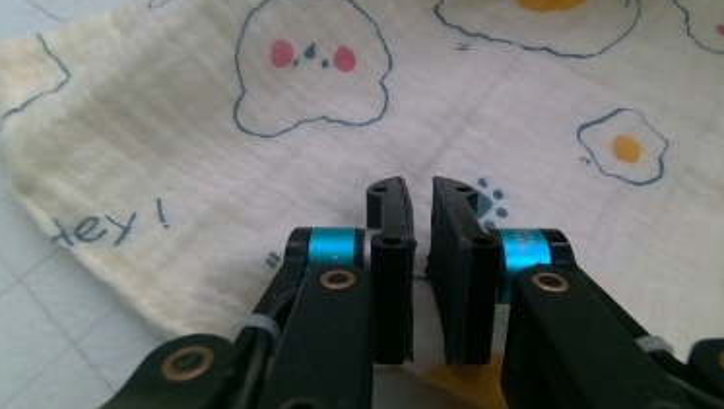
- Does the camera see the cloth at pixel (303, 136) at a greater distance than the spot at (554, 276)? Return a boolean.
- True
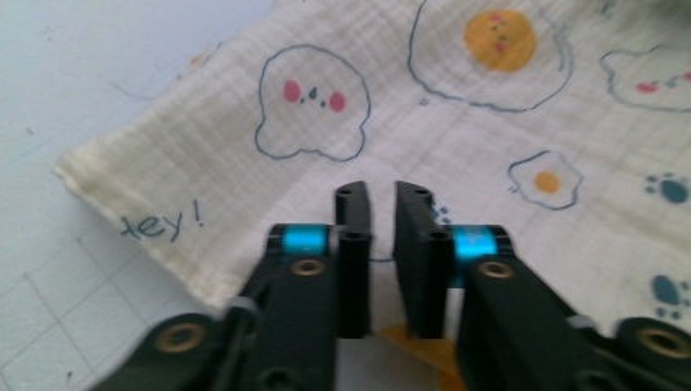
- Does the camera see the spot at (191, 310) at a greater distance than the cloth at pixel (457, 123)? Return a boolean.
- False
